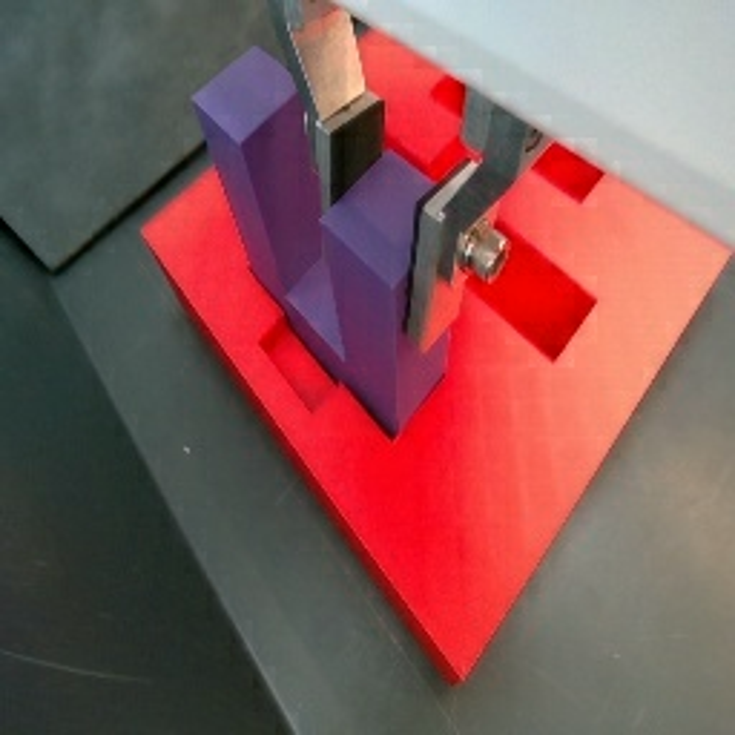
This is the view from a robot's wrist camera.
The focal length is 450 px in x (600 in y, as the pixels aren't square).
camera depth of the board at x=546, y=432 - 18.0 cm
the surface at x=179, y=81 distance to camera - 33.9 cm
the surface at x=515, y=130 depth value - 9.7 cm
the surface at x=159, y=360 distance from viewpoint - 27.9 cm
